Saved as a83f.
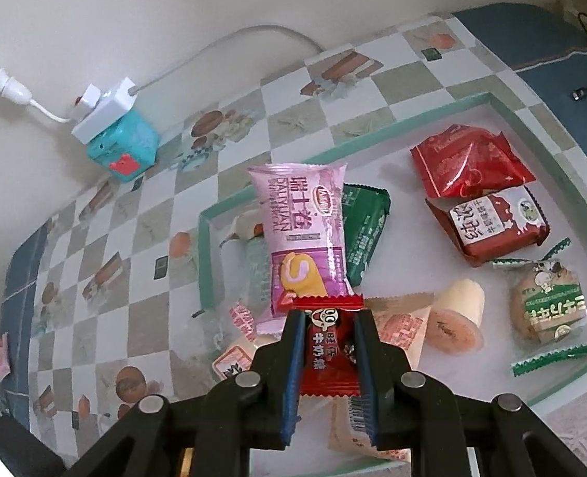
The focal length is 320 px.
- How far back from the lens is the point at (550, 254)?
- 16.4 cm.
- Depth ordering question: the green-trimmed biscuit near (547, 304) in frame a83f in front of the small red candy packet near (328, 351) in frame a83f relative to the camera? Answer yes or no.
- No.
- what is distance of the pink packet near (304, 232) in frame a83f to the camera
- 18.2 cm.
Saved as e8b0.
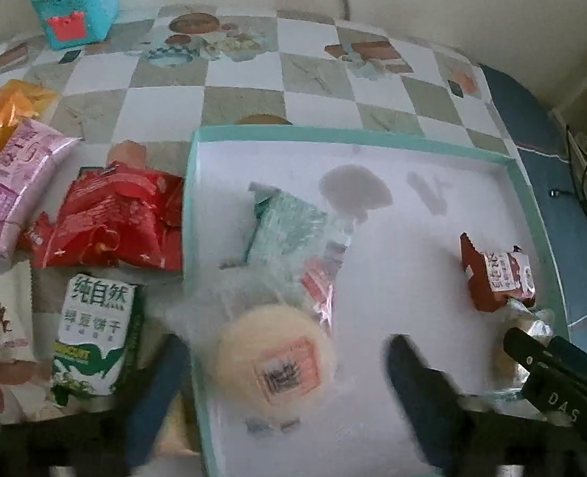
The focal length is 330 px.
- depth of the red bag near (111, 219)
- 15.3 cm.
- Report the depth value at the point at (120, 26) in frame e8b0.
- 26.0 cm.
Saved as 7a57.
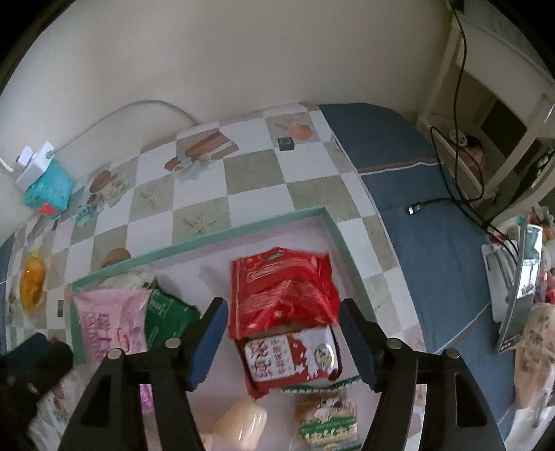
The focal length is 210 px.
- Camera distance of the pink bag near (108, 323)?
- 9.5 cm.
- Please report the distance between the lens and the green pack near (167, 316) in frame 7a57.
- 14.6 cm.
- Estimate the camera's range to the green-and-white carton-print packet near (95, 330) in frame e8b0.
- 13.5 cm.
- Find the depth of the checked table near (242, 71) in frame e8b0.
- 25.9 cm.
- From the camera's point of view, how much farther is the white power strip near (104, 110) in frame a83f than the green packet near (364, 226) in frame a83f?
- 11.8 cm.
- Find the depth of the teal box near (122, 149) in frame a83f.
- 38.1 cm.
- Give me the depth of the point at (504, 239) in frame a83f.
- 17.1 cm.
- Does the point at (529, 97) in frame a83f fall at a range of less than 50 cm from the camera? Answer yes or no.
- Yes.
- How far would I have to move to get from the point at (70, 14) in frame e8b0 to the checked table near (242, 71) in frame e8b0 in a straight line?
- 18.9 cm.
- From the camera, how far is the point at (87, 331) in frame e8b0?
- 13.4 cm.
